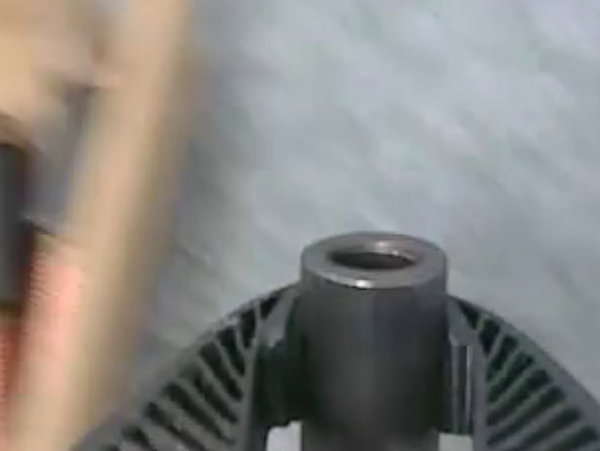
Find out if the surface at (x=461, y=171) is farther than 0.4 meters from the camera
No.
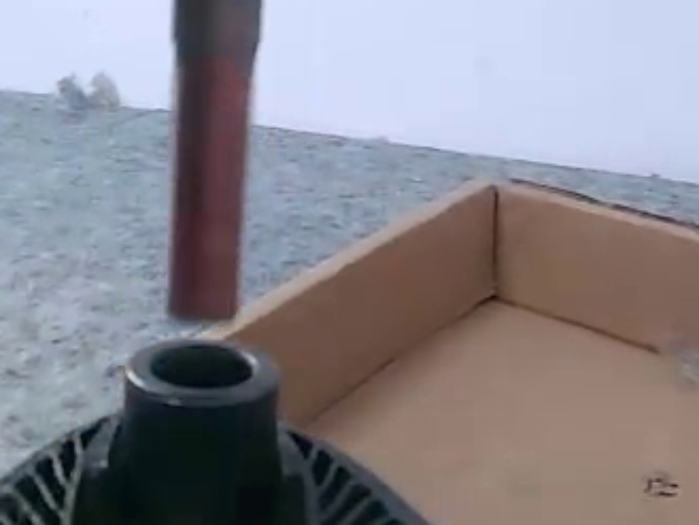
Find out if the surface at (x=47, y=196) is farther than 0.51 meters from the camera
No.
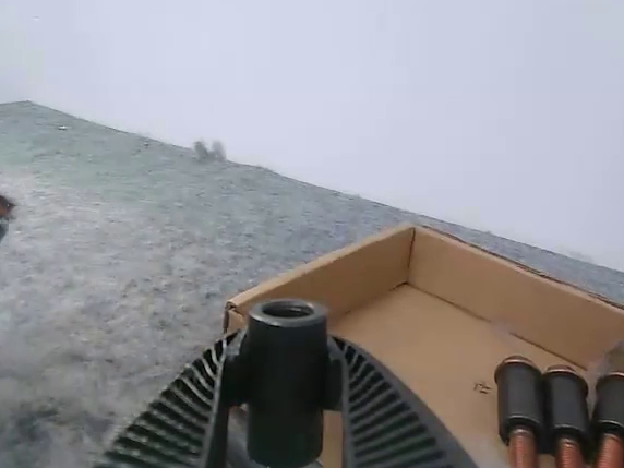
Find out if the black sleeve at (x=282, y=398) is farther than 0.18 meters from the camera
No.
